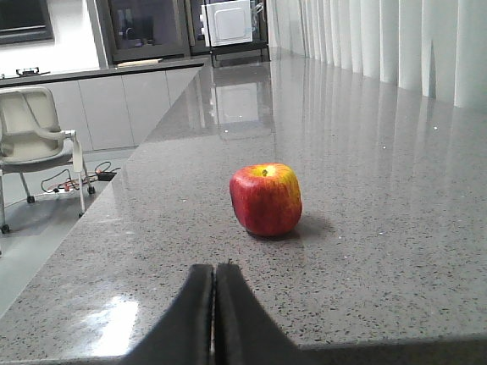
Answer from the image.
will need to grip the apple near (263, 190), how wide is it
roughly 66 millimetres

